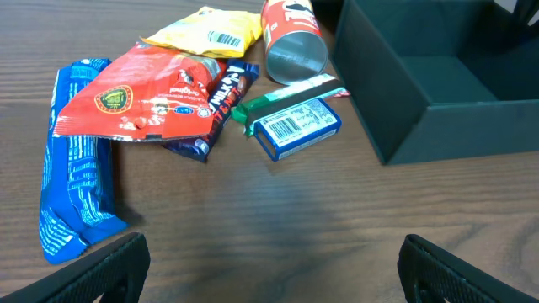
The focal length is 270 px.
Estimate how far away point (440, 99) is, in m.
0.331
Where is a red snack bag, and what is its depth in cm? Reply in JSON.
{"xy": [143, 102], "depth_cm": 21.5}
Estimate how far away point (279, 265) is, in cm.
19.9
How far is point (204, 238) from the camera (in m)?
0.206
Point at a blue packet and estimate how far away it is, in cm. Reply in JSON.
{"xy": [79, 221], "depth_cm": 17.7}
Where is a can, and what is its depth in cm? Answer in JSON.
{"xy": [296, 50], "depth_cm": 28.5}
